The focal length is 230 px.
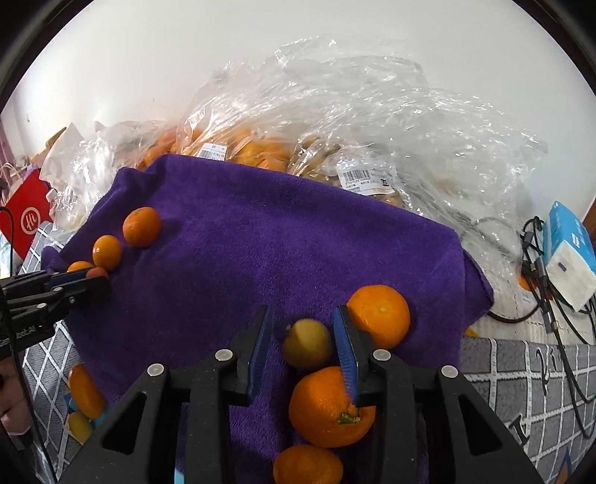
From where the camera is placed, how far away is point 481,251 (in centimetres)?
17.2

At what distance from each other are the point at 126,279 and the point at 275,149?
0.665ft

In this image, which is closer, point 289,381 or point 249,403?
point 249,403

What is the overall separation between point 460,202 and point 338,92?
18.0 centimetres

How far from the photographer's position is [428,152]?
0.621ft

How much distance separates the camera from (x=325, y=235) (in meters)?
0.182

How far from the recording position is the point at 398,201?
17.8 centimetres

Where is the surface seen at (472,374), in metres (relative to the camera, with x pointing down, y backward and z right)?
(0.082, -0.108, 0.116)

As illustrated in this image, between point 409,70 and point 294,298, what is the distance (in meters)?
0.273

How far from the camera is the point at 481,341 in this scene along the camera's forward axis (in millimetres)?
120

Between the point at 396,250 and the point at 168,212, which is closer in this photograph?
the point at 396,250

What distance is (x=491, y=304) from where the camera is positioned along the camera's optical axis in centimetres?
13.0

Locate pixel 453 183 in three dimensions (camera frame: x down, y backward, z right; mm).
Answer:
(-75, -198, 161)

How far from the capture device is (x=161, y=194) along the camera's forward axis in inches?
8.80

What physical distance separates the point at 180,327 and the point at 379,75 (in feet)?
1.014

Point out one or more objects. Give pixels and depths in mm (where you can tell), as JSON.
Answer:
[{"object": "blue tissue pack", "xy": [566, 253]}, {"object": "red bag", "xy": [26, 220]}, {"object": "blurred yellow-brown fruit", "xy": [307, 344], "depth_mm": 109}]

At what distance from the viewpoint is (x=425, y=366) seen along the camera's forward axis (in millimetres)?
97

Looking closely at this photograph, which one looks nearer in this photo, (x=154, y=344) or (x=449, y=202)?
(x=154, y=344)
